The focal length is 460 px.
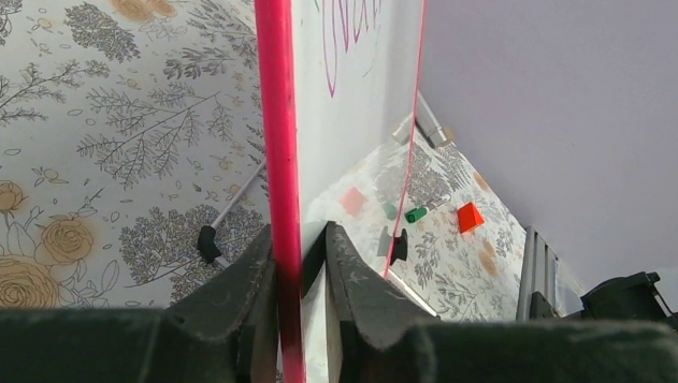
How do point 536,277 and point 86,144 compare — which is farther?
point 536,277

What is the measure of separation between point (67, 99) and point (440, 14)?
26.43 inches

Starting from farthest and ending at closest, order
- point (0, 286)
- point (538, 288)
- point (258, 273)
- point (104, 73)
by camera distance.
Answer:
1. point (538, 288)
2. point (104, 73)
3. point (0, 286)
4. point (258, 273)

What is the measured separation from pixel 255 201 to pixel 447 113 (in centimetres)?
57.4

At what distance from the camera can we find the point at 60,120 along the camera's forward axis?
0.28 m

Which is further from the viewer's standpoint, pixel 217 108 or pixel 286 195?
pixel 217 108

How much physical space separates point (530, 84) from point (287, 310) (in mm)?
790

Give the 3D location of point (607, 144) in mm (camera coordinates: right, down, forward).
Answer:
(444, -79, 791)

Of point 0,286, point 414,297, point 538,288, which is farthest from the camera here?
point 538,288

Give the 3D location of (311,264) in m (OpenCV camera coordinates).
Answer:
(-0.008, 0.019, 0.124)

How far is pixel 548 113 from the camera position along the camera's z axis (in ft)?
2.64

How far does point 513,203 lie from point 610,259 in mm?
191

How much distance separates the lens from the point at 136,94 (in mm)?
347

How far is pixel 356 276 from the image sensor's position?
0.10 metres

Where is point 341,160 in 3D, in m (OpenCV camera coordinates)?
(0.000, -0.010, 0.152)

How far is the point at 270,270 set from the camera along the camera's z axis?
103mm

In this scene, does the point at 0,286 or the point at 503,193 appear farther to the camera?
the point at 503,193

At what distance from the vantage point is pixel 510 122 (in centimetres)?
83.1

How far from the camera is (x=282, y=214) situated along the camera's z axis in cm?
10.3

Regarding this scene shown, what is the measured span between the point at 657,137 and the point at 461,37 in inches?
13.74

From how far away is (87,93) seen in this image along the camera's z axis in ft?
1.03

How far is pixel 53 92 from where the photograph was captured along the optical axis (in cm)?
29.2

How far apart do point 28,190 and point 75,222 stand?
1.21 inches
